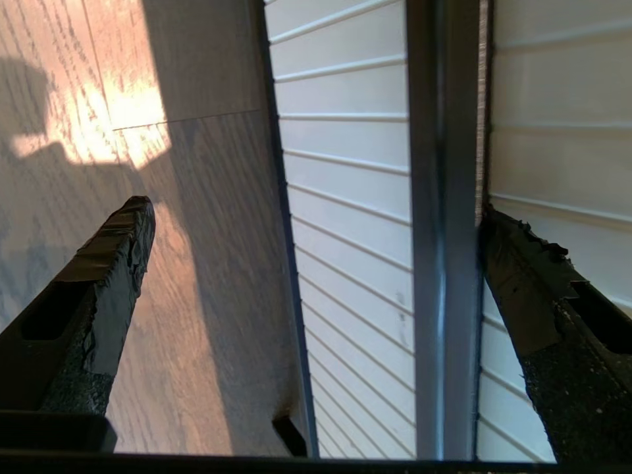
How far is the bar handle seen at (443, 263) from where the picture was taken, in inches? 5.4in
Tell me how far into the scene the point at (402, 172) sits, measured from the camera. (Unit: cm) 16.6cm
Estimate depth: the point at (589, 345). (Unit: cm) 8.4cm
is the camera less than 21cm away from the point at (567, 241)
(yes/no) yes
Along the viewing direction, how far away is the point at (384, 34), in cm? 15.4cm
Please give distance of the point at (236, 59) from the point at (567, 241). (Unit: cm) 29.2cm
